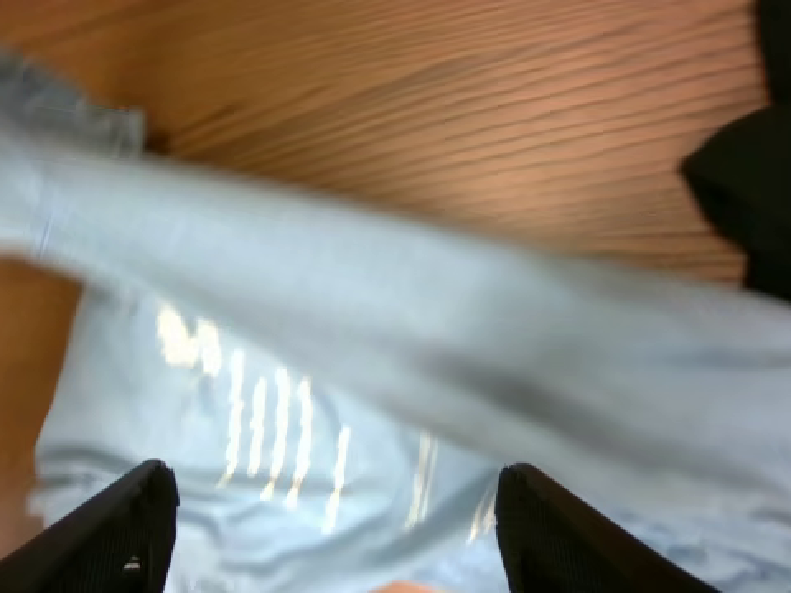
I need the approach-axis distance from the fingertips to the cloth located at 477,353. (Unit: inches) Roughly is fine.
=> 9 inches.
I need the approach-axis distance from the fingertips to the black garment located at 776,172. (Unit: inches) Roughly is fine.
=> 8 inches.
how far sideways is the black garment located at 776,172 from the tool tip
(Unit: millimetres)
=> 221 millimetres right.
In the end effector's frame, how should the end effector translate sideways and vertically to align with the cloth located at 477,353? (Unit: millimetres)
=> 91 millimetres right, then 109 millimetres down.
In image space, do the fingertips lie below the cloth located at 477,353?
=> Yes.
